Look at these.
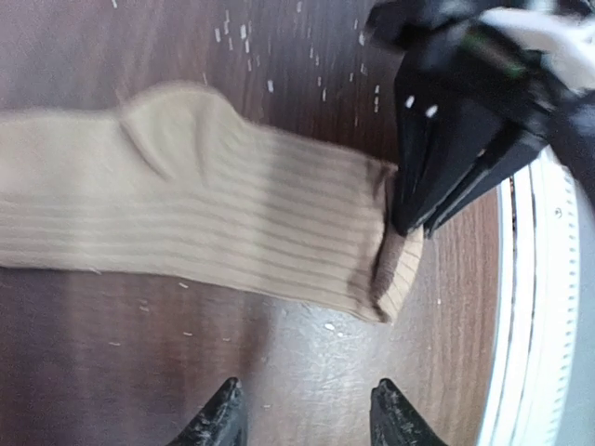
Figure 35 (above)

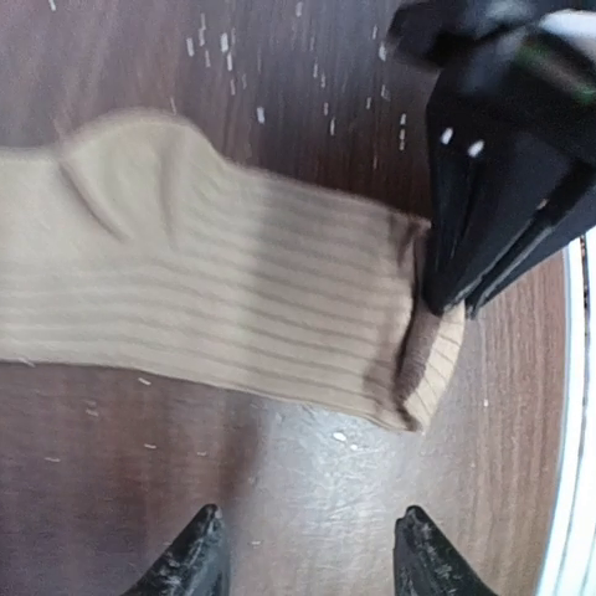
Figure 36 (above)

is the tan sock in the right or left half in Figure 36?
left
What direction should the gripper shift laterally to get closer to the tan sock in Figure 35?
left
